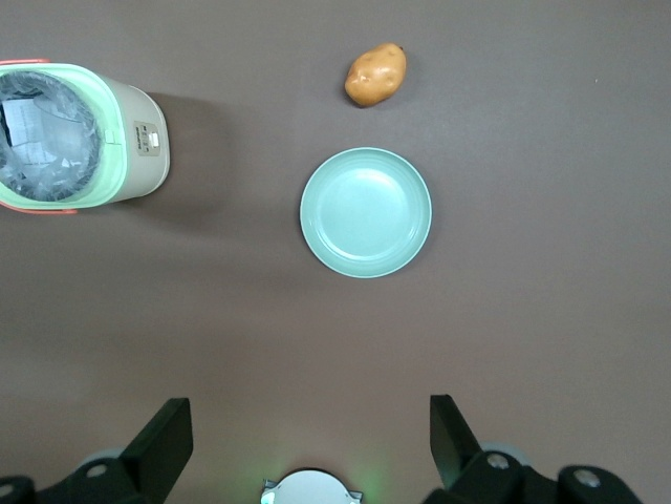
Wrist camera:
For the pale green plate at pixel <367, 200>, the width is 20 cm.
